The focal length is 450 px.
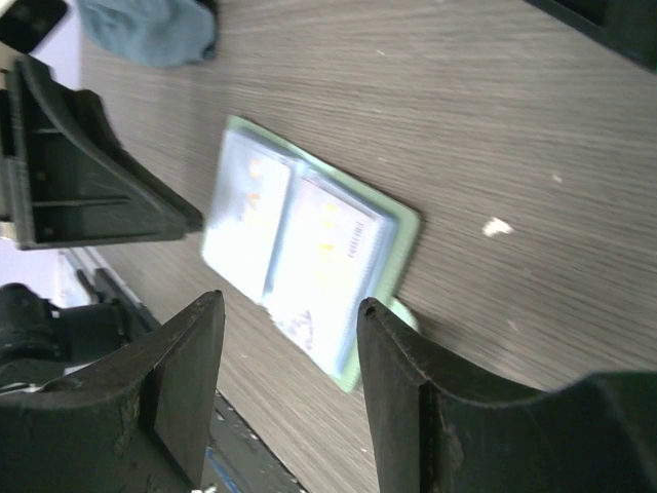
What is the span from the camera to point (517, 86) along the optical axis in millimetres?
163

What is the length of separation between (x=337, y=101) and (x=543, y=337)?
0.144 m

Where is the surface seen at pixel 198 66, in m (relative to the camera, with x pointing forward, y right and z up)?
(0.328, -0.098, 0.135)

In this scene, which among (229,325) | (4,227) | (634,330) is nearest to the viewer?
(634,330)

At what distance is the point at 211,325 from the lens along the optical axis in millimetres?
126

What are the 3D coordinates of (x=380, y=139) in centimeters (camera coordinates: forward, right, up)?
(21.0, 2.4, 5.0)

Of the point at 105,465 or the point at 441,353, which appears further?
the point at 441,353

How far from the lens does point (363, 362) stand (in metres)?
0.133

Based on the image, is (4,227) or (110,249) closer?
(4,227)

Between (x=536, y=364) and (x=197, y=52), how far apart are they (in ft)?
0.941

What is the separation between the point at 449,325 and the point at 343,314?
5.4cm

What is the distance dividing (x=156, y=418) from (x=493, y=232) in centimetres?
14.0

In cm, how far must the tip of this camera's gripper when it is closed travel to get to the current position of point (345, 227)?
7.6

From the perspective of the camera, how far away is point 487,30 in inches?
6.69

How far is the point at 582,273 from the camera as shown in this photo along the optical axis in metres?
0.153

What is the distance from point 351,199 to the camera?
0.212 meters

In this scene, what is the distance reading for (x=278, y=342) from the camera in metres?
0.280

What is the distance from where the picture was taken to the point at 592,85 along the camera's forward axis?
147 millimetres

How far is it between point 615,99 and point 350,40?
0.122 m

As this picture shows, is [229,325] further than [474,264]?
Yes

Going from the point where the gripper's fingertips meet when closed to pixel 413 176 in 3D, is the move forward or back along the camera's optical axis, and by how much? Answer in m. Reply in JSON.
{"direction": "forward", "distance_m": 0.051}

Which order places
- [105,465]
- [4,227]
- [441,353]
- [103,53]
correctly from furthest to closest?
1. [103,53]
2. [4,227]
3. [441,353]
4. [105,465]

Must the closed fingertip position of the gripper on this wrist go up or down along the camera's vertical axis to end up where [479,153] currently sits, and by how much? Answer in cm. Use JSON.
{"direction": "up", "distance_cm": 5.6}

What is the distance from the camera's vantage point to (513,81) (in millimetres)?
164

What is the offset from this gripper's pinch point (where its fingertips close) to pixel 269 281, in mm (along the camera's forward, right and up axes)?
(113, -22, -1)

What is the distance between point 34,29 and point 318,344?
9.72 inches

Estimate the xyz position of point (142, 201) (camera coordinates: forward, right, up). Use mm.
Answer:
(241, -104, 25)
